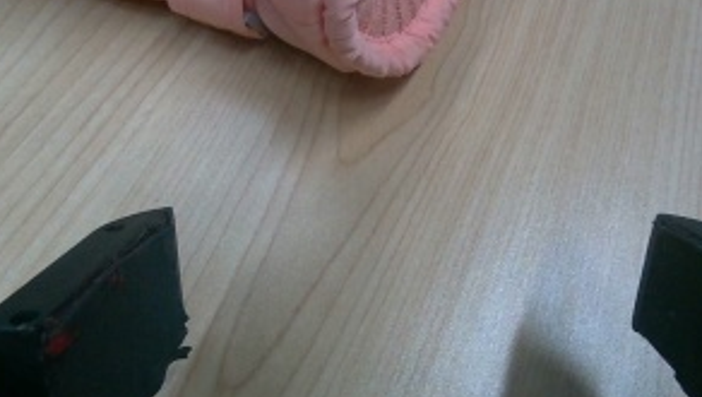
From the viewpoint of this shot, is the pink cuff at (381,3) under 7.1 centimeters away?
Answer: No.
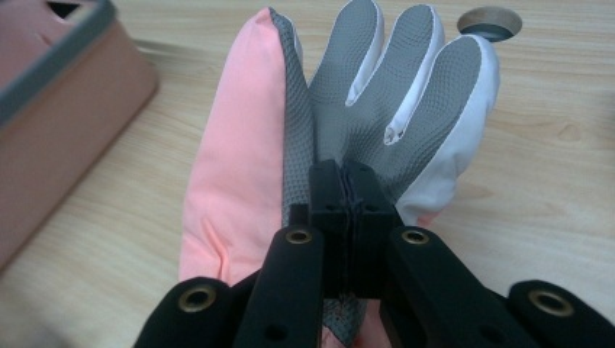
From the viewpoint of this shot, is point (132,26) under 81 centimeters away?
Answer: Yes.
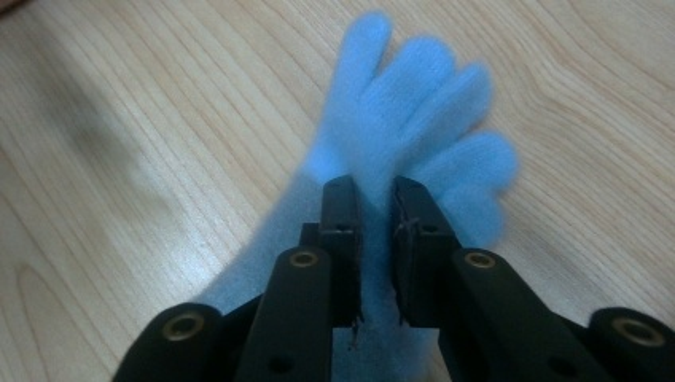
From the viewpoint of this shot, is the light-blue knit glove at (398,144) under 20 centimeters away?
Answer: Yes.
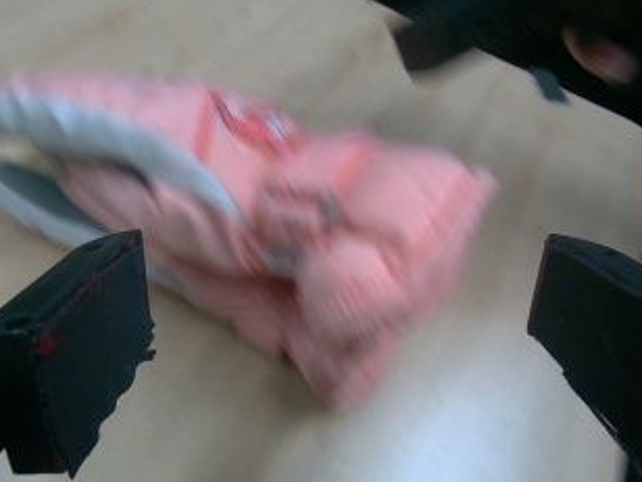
From the viewpoint of this shot, is the gloves at (274,234) under 7.6 centimeters away?
Answer: No.
